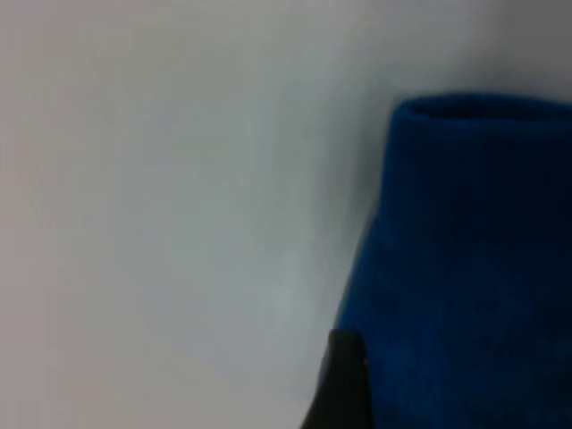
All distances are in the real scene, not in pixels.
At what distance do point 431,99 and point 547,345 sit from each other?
0.08m

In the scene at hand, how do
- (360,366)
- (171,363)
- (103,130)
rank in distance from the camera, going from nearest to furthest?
(360,366) → (103,130) → (171,363)

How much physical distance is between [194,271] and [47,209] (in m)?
0.05

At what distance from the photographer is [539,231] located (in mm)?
144

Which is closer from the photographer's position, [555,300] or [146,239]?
[555,300]

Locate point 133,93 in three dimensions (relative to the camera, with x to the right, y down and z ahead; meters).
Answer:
(-0.044, -0.038, 0.164)

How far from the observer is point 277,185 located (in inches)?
6.64

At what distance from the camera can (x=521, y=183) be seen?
0.14m

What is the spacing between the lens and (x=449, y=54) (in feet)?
0.49

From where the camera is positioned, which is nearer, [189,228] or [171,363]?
[189,228]

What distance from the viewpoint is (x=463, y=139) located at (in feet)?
0.46

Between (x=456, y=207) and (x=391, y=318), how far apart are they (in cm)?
4.0

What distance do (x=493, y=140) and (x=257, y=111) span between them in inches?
2.59

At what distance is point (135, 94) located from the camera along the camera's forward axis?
0.538ft

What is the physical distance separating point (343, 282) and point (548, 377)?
65mm

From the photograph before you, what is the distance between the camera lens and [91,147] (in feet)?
0.56

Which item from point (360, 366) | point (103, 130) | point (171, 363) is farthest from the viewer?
point (171, 363)

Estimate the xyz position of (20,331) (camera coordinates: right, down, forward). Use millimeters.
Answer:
(-97, 42, 204)

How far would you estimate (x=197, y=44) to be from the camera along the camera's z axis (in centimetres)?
15.7

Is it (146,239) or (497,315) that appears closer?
(497,315)

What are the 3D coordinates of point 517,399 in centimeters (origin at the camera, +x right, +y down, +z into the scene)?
(7.0, 5.4, 16.3)

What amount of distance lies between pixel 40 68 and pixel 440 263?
131 millimetres

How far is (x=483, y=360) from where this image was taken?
0.524 ft
